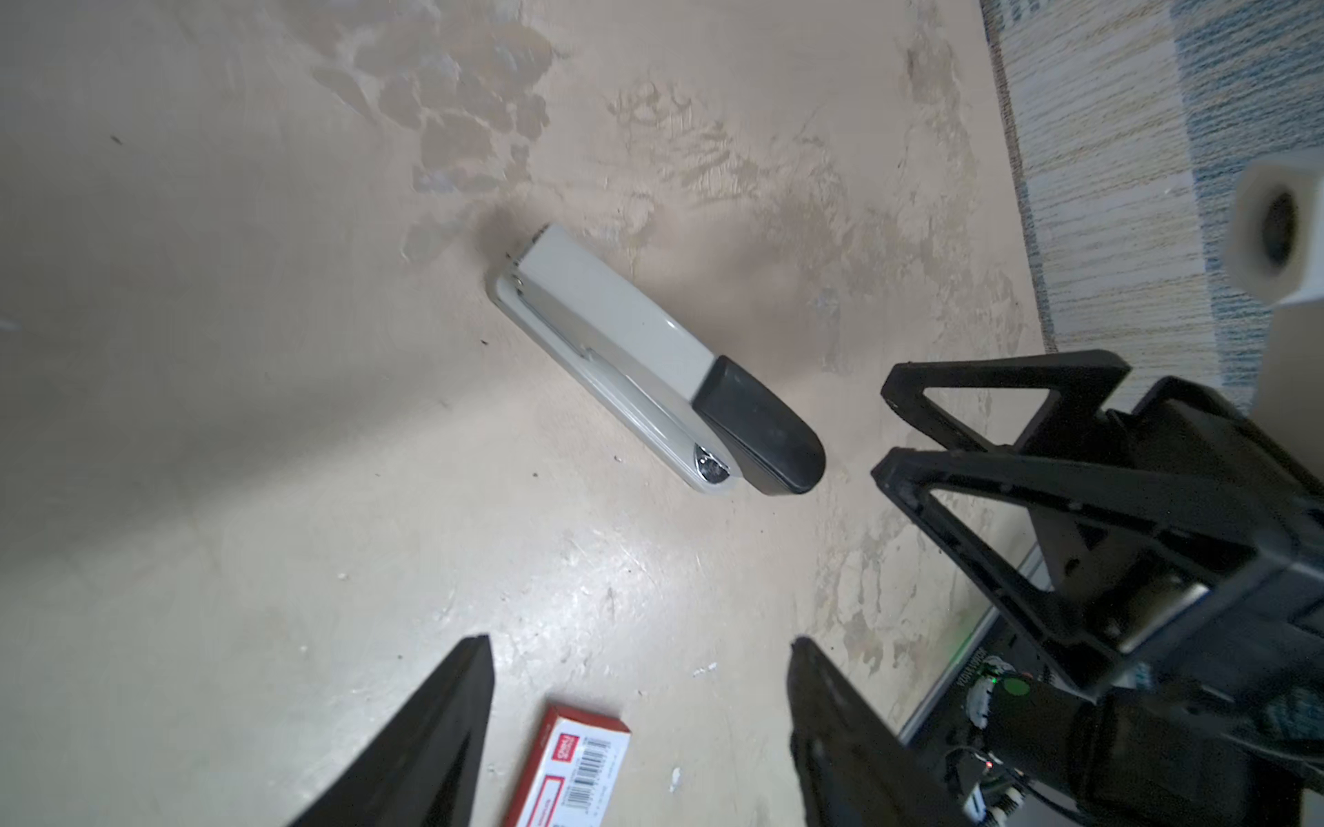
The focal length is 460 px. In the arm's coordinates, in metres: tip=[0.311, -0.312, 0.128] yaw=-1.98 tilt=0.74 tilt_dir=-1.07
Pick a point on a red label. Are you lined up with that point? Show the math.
Red label: pixel (563, 753)
Going straight down, the gripper lands at: (495, 554)
Error right in the image ≈ 0.028 m
Error up in the image ≈ -0.078 m
Image right, in the arm's axes = (cos(yaw), sin(yaw)) = (cos(-1.98), sin(-1.98)) = (-0.398, -0.917)
Image up, in the arm's axes = (-sin(yaw), cos(yaw)) = (0.917, -0.398)
Move = error right × image right + error up × image up = 0.028 × (-0.398, -0.917) + (-0.078) × (0.917, -0.398) = (-0.083, 0.005) m
Target = tip + move = (0.311, -0.312) + (-0.083, 0.005) = (0.228, -0.307) m
Length of the move = √((-0.083)² + 0.005²) = 0.083 m
Lined up (within 0.02 m)? 0.083 ≥ 0.02, so no
